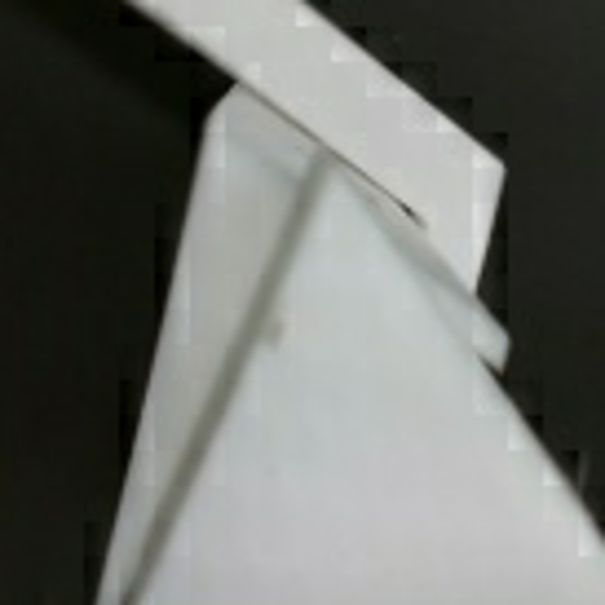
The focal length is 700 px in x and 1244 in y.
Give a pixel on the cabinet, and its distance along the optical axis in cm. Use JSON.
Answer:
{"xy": [351, 479], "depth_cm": 9.3}

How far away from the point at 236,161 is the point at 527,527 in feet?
0.188

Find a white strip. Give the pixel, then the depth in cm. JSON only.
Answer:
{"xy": [227, 15], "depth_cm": 22.0}

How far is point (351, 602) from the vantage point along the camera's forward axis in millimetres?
95

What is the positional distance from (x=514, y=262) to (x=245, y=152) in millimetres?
171

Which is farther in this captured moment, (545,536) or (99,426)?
(99,426)

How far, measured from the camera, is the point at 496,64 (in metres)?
0.254

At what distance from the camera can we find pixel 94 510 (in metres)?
0.266

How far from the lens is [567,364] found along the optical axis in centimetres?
26.8

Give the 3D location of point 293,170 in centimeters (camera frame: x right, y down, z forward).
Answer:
(-0.1, -1.3, 12.0)

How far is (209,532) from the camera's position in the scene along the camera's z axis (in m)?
0.093

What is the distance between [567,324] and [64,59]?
19.3 cm

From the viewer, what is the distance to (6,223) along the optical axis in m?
0.253

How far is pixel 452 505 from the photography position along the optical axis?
0.307 feet

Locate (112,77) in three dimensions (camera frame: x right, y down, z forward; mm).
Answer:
(-65, -44, 250)

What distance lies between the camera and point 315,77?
0.223 metres

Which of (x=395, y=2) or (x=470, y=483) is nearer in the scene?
(x=470, y=483)

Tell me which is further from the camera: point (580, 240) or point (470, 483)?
point (580, 240)
